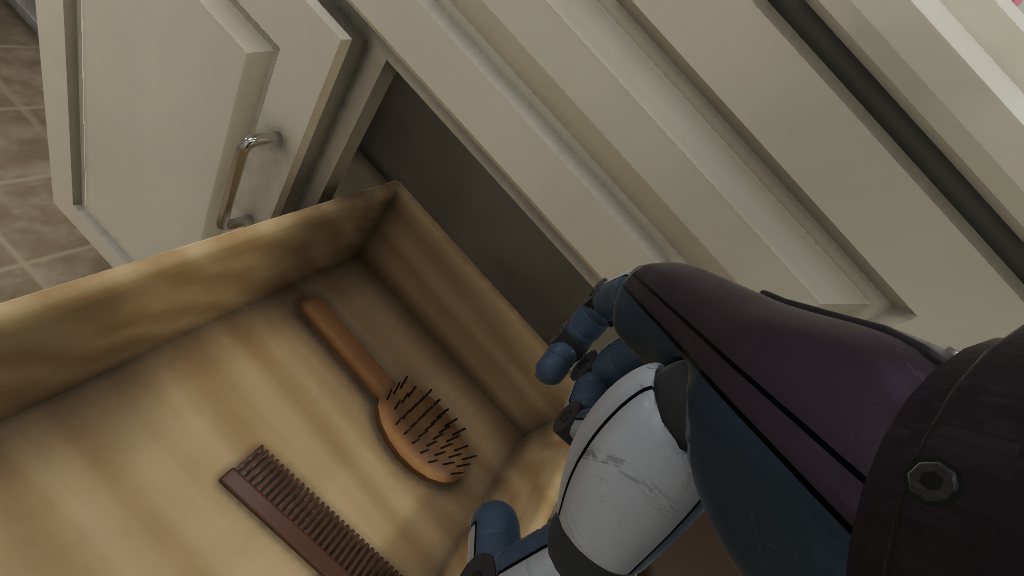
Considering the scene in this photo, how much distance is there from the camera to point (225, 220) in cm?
35.8

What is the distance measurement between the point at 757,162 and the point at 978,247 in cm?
9.1

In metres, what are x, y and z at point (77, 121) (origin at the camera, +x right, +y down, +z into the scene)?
(-0.479, -0.184, 0.471)

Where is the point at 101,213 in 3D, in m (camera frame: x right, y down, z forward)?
(-0.506, -0.092, 0.526)

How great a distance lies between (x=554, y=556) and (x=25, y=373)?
31.0 centimetres

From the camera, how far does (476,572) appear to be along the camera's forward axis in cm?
9.9

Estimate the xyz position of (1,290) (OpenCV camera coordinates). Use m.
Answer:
(-0.754, 0.004, 0.631)

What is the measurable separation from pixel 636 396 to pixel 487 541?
0.06 meters

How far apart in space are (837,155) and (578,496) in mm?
190

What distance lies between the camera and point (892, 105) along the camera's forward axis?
18.2 cm

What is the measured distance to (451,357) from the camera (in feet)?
1.56

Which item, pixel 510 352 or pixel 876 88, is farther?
pixel 510 352

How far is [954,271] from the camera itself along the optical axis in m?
0.18

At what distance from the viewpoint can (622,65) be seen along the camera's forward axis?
0.21m

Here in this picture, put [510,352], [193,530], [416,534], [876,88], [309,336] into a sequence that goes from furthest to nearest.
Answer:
[510,352] → [309,336] → [416,534] → [193,530] → [876,88]

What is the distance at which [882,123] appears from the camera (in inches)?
7.31

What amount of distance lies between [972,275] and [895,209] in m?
0.04

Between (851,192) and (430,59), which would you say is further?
(430,59)

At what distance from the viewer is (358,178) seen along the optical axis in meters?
0.98

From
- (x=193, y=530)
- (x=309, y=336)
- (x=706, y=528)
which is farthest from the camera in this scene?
(x=706, y=528)

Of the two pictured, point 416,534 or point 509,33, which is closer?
point 509,33

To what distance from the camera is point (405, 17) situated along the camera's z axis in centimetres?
24.5

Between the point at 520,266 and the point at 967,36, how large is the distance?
0.82 m
